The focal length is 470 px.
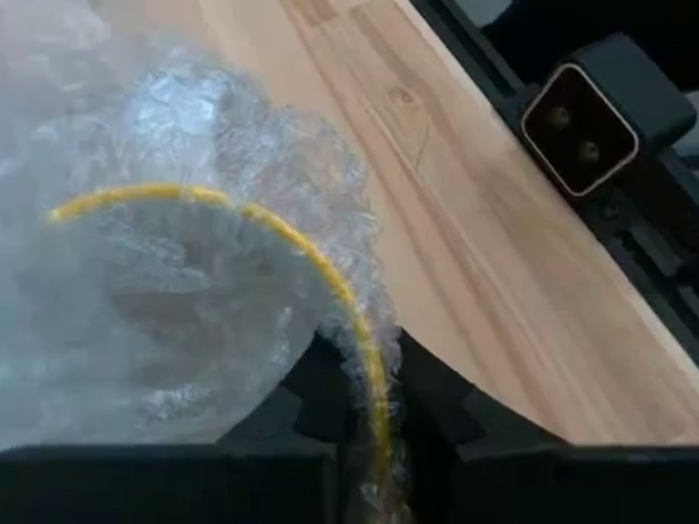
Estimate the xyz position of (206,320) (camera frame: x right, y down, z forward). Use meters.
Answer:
(-0.034, 0.014, 0.111)

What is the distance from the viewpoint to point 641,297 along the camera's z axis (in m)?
0.204

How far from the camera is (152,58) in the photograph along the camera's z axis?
23.9cm

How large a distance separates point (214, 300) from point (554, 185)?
17.1 centimetres

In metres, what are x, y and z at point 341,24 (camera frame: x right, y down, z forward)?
(-0.004, -0.125, 0.247)

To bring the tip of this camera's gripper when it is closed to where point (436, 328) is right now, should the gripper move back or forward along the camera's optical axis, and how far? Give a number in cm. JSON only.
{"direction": "forward", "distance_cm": 8.8}

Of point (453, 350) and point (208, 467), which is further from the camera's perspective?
point (453, 350)

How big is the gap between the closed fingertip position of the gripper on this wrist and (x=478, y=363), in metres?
0.099

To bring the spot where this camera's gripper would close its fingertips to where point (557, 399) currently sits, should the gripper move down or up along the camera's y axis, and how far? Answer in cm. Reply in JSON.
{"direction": "down", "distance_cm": 3.5}

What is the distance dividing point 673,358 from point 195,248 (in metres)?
0.195

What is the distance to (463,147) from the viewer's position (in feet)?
0.736

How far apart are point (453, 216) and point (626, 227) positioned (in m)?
0.073

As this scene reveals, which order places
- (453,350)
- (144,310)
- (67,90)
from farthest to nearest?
1. (67,90)
2. (453,350)
3. (144,310)

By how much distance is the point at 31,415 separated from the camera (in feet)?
0.383

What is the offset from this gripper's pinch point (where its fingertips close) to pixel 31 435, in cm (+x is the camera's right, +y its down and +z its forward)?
(-8.6, 2.5, 0.6)

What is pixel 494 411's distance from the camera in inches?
2.64

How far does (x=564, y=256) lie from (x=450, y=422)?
16.7cm

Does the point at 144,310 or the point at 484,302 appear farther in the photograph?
the point at 484,302

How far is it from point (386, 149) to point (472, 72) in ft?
0.202

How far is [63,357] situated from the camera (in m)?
0.117

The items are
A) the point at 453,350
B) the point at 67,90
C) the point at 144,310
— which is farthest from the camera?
the point at 67,90

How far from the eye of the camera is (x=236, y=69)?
23.8 cm

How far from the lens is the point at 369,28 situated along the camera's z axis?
0.247 metres

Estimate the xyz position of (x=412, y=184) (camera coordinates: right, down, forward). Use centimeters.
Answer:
(2.9, -3.6, 21.8)

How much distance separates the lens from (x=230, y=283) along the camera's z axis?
0.352 feet

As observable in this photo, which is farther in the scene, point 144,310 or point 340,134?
point 340,134

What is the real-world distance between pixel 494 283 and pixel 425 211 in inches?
1.69
